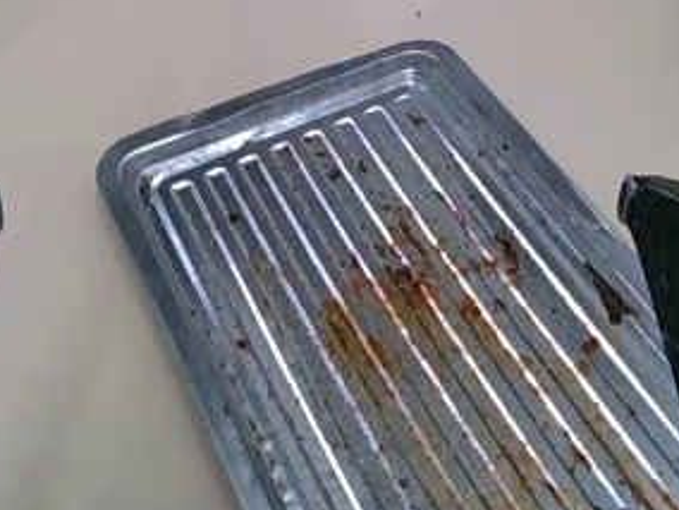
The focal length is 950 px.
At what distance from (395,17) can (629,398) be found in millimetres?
158

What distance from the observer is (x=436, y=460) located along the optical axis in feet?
0.819

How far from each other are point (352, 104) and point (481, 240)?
0.066 metres

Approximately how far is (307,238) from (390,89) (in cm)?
6.4

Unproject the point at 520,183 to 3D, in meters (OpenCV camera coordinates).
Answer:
(0.055, -0.022, 0.292)

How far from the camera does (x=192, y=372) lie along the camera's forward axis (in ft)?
0.853

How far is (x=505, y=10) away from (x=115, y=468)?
0.205 meters

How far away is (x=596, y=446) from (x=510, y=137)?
9.9 cm

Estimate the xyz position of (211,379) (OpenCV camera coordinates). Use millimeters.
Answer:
(-35, 33, 259)

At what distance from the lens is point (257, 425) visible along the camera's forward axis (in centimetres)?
25.2

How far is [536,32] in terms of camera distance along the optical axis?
13.03 inches

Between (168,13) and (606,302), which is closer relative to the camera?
(606,302)

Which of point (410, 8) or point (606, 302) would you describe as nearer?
point (606, 302)

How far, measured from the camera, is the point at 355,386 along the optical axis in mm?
260

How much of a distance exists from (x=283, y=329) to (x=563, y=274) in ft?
0.265

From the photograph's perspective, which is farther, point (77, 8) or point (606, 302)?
point (77, 8)

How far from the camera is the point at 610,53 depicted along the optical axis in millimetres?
323

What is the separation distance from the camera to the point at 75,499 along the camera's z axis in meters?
0.250

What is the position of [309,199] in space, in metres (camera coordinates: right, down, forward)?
(-0.010, -0.017, 0.293)

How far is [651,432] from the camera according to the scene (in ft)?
0.819

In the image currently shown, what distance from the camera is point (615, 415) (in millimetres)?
253
